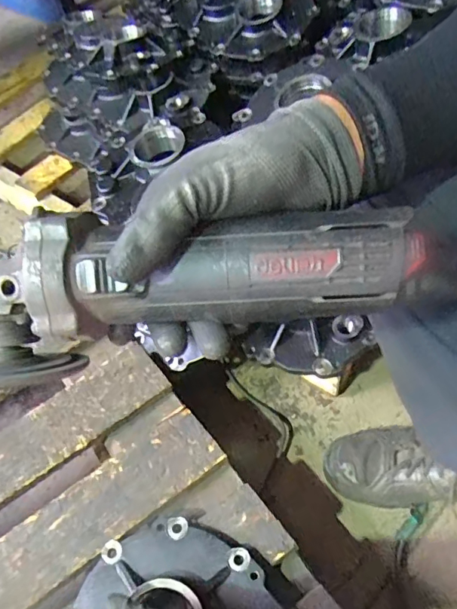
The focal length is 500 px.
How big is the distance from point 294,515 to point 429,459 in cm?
18.8

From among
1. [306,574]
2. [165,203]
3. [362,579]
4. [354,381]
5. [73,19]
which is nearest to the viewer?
[165,203]

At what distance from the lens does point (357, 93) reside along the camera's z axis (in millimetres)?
296

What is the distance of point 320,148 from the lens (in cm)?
28.2

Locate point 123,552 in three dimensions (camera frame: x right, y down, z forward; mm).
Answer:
(-112, 264, 506)

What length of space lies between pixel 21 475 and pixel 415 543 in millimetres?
499

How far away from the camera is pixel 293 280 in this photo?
0.27 meters

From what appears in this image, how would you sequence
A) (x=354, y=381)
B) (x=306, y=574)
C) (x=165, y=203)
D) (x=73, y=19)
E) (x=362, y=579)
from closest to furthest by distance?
(x=165, y=203) → (x=306, y=574) → (x=362, y=579) → (x=354, y=381) → (x=73, y=19)

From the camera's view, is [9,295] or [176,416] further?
[176,416]

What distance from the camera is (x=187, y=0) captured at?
3.294 ft

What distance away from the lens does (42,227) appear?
264mm

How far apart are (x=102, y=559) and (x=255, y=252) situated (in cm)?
41.2

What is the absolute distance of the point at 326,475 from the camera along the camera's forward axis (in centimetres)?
66.4

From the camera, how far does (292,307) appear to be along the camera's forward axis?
275 mm

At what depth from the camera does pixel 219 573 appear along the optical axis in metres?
0.48

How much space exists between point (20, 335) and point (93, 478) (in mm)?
342

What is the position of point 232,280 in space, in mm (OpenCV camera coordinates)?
(2, -12, 267)

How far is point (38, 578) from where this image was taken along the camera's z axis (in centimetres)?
50.7

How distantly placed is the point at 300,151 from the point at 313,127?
1.5 centimetres

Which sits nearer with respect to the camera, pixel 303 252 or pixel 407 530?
pixel 303 252

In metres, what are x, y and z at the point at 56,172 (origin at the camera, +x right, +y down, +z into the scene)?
(-0.338, -0.256, 0.993)

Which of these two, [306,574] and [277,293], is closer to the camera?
[277,293]

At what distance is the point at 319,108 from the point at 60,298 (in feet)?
0.57
